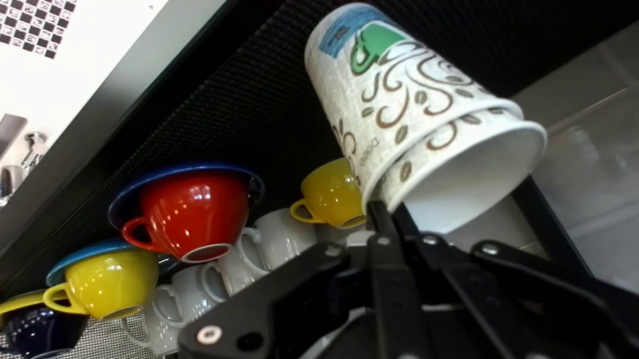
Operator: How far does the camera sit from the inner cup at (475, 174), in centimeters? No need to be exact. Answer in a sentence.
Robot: The range from the camera to the inner cup at (475, 174) is 20 centimeters.
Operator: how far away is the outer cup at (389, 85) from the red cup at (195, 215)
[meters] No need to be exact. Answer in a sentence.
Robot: A straight line from the red cup at (195, 215) to the outer cup at (389, 85) would be 0.20 meters long.
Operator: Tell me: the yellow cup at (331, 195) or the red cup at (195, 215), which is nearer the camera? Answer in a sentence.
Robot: Between the yellow cup at (331, 195) and the red cup at (195, 215), the lens is nearest to the red cup.
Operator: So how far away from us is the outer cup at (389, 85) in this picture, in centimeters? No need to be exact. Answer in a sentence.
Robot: The outer cup at (389, 85) has a depth from the camera of 17 centimeters.
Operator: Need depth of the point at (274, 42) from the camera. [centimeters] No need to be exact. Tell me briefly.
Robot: The depth of the point at (274, 42) is 22 centimeters.
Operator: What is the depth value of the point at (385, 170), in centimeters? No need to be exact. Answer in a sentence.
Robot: The camera is separated from the point at (385, 170) by 16 centimeters.
